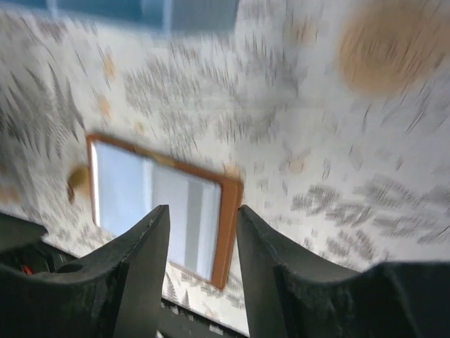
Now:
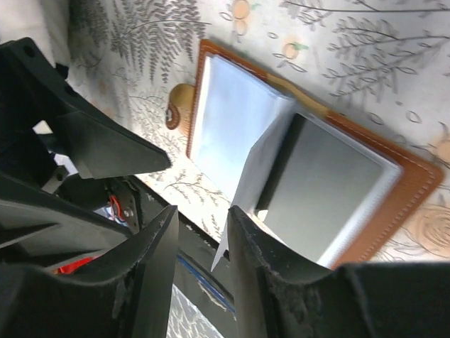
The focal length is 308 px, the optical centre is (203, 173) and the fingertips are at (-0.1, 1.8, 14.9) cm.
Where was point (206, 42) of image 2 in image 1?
[88, 132]
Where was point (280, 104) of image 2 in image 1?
[146, 166]
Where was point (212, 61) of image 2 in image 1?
[96, 145]
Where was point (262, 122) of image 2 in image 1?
[137, 179]
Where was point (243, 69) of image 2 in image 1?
[115, 145]
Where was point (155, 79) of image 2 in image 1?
[51, 156]
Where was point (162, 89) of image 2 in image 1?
[59, 164]
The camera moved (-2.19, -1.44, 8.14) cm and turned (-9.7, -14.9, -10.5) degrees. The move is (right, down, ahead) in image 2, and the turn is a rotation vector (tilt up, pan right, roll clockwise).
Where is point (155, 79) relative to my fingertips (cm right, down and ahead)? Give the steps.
In image 1: (51, 156)
Lens distortion: small
With the camera's turn undone = (51, 156) rotated by (9.7, 14.9, 10.5) degrees = (148, 87)
Disparity in y = 87 − 79 = 8 px, too small to triangulate
Depth ≈ 27.7 cm
Right of the camera = (x − centre x) × depth / focal length = (155 − 203) × 27.7 / 308 = -4.3 cm
Down from the camera = (y − centre y) × depth / focal length = (79 − 173) × 27.7 / 308 = -8.5 cm
From the fingertips = (right, down, depth) − fingertips = (-4.3, -8.5, 27.7) − (-0.1, 1.8, 14.9) = (-4.2, -10.3, 12.8) cm
Would the fingertips close on that exact spot? no
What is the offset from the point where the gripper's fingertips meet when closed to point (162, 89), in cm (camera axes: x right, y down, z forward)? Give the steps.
In image 1: (59, 164)
Lens distortion: small
With the camera's turn undone = (59, 164) rotated by (9.7, 14.9, 10.5) degrees = (154, 96)
Disparity in x = 154 − 162 = -8 px, too small to triangulate
Depth ≈ 27.5 cm
Right of the camera = (x − centre x) × depth / focal length = (162 − 203) × 27.5 / 308 = -3.7 cm
Down from the camera = (y − centre y) × depth / focal length = (89 − 173) × 27.5 / 308 = -7.5 cm
From the fingertips = (right, down, depth) − fingertips = (-3.7, -7.5, 27.5) − (-0.1, 1.8, 14.9) = (-3.6, -9.3, 12.6) cm
Would the fingertips close on that exact spot? no
